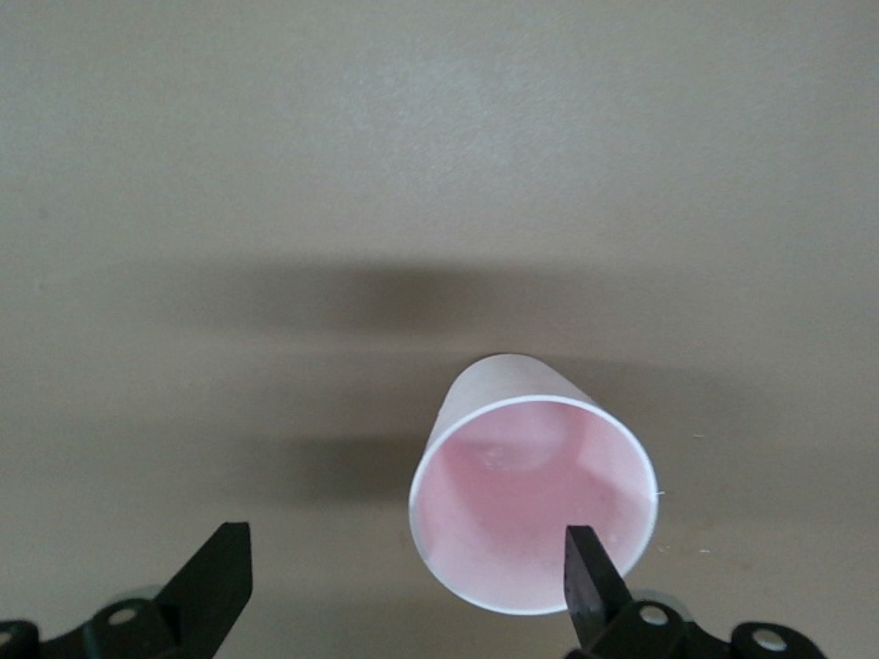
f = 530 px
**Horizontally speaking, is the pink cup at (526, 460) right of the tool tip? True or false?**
true

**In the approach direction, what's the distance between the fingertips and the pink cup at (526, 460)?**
0.079 metres

